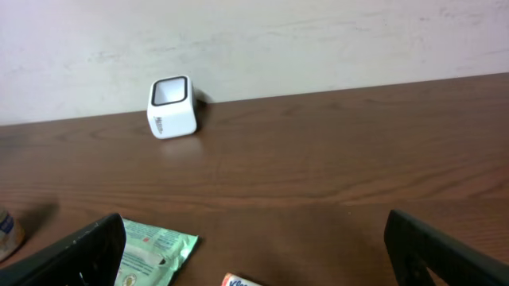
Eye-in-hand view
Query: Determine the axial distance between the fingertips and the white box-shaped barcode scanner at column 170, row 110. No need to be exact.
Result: 38 centimeters
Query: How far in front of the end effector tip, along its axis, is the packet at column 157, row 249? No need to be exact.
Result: 12 centimeters
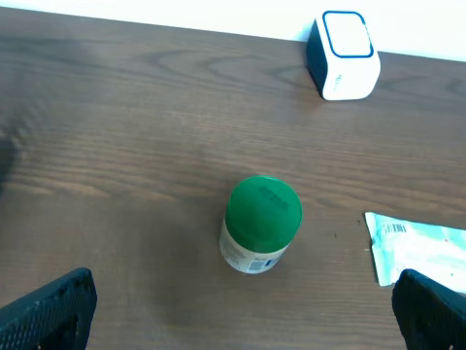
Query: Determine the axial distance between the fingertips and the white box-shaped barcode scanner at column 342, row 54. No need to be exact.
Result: 42 centimeters
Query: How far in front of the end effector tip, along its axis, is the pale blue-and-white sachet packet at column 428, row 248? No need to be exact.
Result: 20 centimeters
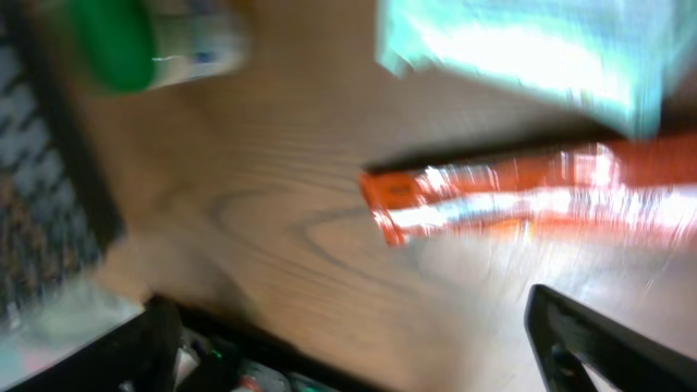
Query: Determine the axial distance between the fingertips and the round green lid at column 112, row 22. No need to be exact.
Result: 11 centimeters
